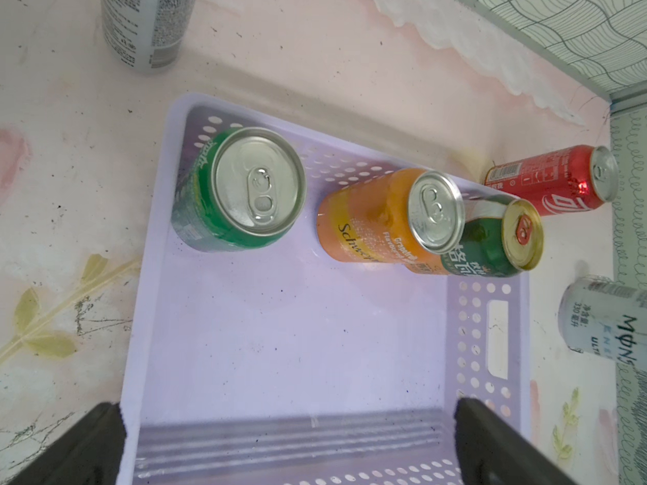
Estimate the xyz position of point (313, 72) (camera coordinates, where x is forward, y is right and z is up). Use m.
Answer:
(0.340, -0.011, 0.159)

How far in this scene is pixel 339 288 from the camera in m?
0.339

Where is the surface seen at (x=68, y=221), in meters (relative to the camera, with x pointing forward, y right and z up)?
(0.225, -0.179, 0.014)

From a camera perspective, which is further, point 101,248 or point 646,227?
point 646,227

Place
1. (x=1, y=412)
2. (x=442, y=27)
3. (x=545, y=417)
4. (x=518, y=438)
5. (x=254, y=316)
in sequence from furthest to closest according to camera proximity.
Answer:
(x=545, y=417) > (x=442, y=27) > (x=254, y=316) > (x=1, y=412) > (x=518, y=438)

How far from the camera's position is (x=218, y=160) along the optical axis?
6.72 inches

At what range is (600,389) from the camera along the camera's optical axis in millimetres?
581

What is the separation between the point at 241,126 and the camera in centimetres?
22.0

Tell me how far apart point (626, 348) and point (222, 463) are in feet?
1.630

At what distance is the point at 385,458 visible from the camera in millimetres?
348

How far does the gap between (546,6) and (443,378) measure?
50.5 cm

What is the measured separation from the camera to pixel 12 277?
20.8 cm

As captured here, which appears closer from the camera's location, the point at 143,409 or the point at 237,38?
the point at 143,409

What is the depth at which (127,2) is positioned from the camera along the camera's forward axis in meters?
0.183

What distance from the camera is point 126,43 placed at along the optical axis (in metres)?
0.219

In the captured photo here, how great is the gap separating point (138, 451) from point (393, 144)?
351 mm

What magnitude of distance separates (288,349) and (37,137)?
0.244 m

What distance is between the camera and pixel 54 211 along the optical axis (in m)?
0.221

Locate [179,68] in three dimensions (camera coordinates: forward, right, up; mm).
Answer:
(270, -120, 135)

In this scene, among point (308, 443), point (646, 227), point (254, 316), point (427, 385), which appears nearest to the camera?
point (254, 316)

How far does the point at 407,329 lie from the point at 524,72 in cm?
41.1

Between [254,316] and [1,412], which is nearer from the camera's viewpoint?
[1,412]

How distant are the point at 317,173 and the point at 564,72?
21.94 inches
